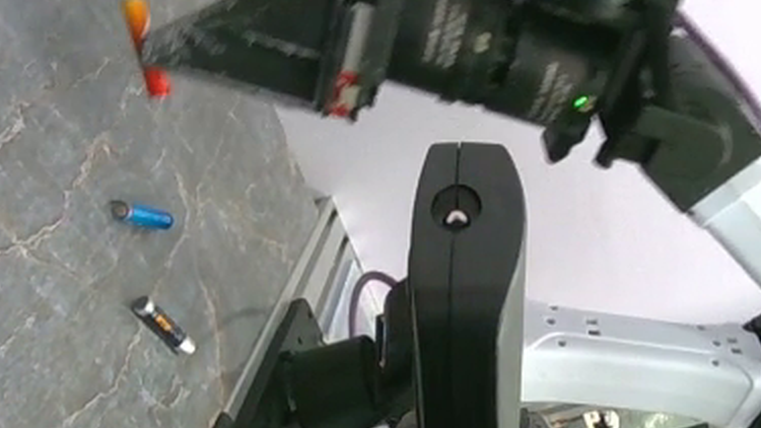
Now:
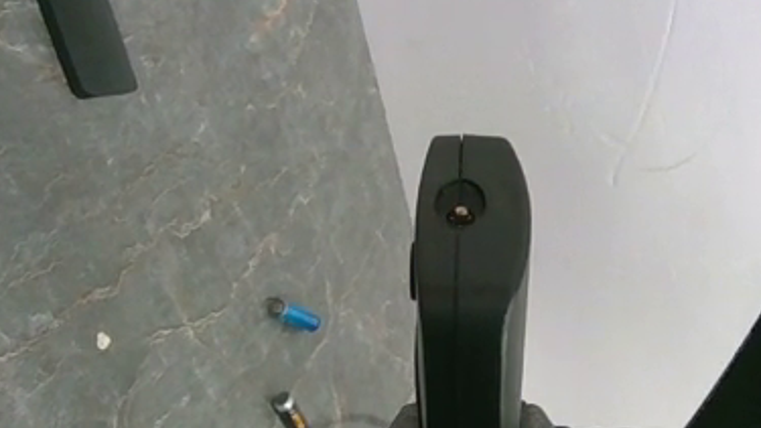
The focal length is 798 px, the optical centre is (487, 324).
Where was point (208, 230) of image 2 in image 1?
[23, 139]
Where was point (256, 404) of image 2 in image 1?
[114, 312]
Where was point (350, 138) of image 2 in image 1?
[181, 15]
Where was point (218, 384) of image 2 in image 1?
[65, 299]
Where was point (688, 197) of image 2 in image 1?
hidden
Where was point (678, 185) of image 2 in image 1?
hidden
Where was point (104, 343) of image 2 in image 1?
out of view
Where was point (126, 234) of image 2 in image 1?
out of view
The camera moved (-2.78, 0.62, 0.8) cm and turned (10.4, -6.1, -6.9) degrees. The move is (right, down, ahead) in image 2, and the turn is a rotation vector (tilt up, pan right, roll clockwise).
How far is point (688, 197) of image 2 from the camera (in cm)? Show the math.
Same point in image 1: hidden, so can't triangulate
Depth by eye ~ 73.4 cm
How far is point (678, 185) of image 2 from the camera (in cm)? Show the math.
Same point in image 1: hidden, so can't triangulate
Depth by eye ~ 73.1 cm
